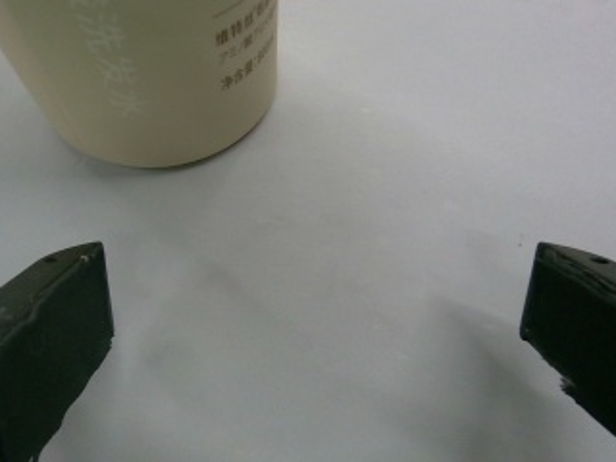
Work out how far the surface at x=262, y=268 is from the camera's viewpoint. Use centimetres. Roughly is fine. ~11 centimeters.
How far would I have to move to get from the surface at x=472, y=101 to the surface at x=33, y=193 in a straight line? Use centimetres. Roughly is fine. ~15 centimeters.
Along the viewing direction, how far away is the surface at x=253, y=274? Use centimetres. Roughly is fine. ~11 centimeters.
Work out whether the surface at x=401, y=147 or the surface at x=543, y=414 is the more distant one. The surface at x=401, y=147.
